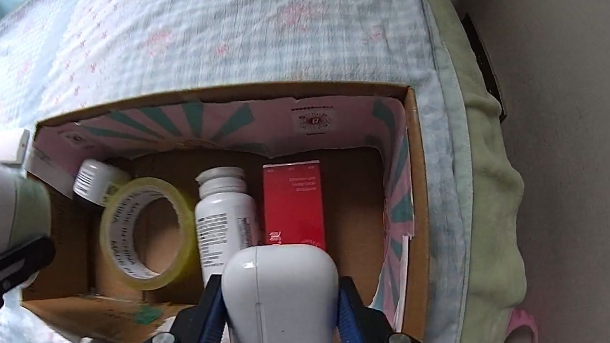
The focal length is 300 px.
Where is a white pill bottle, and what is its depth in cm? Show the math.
Location: (226, 218)
Endpoints: (196, 227), (256, 220)
Size in pixels = sqrt((256 - 196)**2 + (227 - 220)**2) = 60 px
Actual size ~ 4.2 cm
Depth = focal length * actual size / size in pixels = 300 * 4.2 / 60 = 21.0 cm
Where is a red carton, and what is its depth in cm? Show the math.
Location: (293, 204)
Endpoints: (262, 209), (322, 204)
Size in pixels = sqrt((322 - 262)**2 + (209 - 204)**2) = 60 px
Actual size ~ 3.9 cm
Depth = focal length * actual size / size in pixels = 300 * 3.9 / 60 = 19.5 cm
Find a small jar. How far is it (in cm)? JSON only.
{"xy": [98, 182], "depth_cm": 21.2}
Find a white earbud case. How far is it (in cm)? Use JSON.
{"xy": [281, 310], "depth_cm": 9.9}
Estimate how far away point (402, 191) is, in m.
0.151
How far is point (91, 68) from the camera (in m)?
0.292
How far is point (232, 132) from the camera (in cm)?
19.9
